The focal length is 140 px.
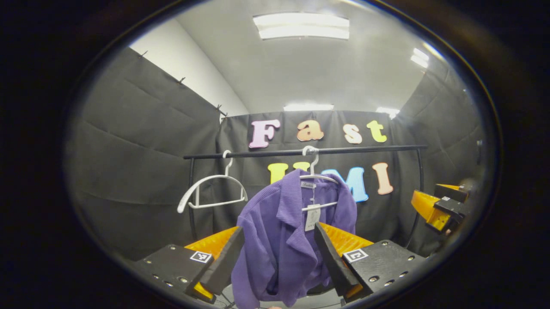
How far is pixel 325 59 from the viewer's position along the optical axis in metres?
1.382

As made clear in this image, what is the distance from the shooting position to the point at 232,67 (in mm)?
1586

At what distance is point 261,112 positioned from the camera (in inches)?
121.01

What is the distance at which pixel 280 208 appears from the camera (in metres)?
0.258

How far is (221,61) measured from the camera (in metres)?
1.406

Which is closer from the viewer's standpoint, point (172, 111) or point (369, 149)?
point (369, 149)

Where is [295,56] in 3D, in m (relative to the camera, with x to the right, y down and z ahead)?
(0.283, -1.552, 1.392)

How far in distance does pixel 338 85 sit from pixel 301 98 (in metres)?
0.811

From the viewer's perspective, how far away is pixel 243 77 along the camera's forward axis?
1849mm

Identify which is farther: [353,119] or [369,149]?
[353,119]

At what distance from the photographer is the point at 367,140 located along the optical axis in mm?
1015

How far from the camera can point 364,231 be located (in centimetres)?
71.2

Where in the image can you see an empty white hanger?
(212,189)

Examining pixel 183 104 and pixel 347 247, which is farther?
pixel 183 104

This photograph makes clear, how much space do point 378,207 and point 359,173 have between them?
36.1cm

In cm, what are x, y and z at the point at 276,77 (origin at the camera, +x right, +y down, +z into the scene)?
(1.5, -143.8, 190.1)

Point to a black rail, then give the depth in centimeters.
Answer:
(300, 152), 38.5 centimeters

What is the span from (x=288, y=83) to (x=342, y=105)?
1358 mm

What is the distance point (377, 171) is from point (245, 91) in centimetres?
243.4

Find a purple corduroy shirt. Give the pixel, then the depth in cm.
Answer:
(279, 240), 25.8 cm
